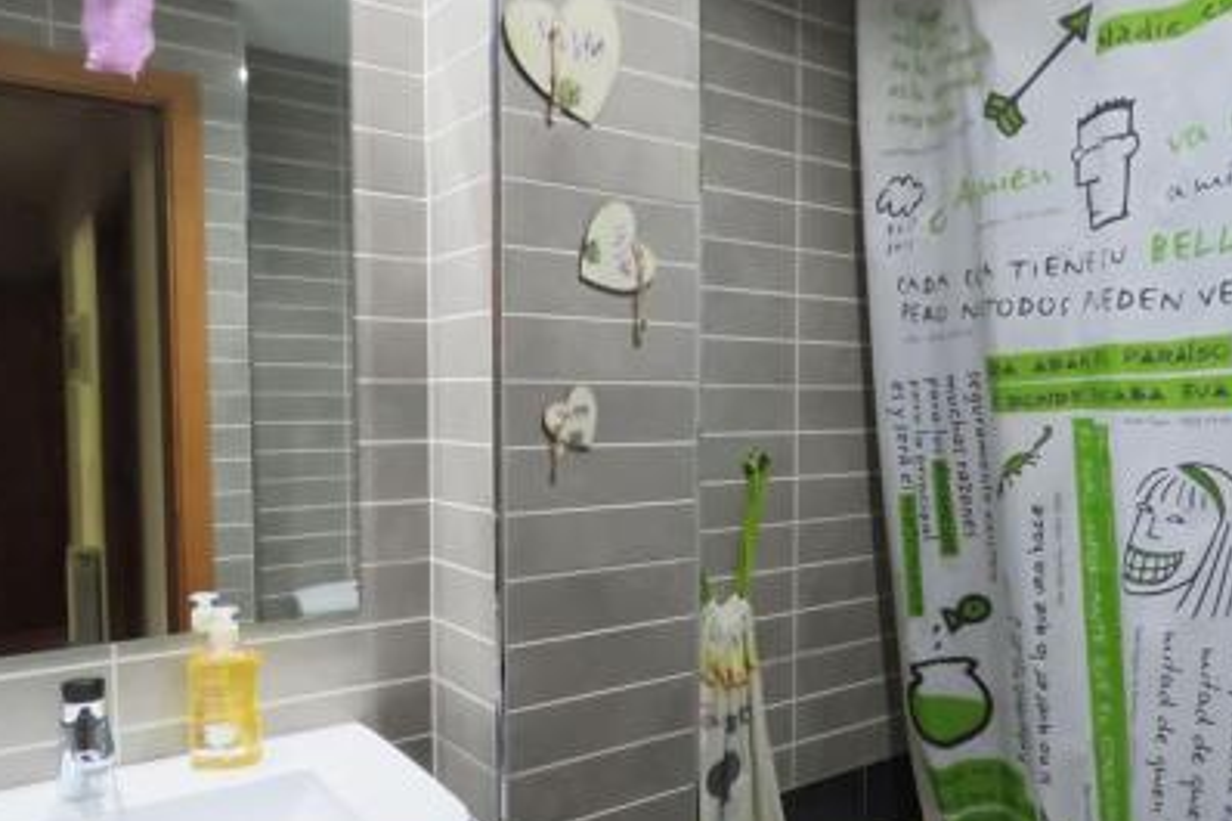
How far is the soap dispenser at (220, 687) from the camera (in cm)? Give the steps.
Opposite edges: (222, 604), (227, 769)
Physical size ≈ 18.9 cm
Size in the image = √((227 - 222)² + (769 - 604)²) = 165 px
Focal length ≈ 980 px
Distance = focal length · physical size / size in the image = 980 · 18.9 / 165 = 112.3 cm
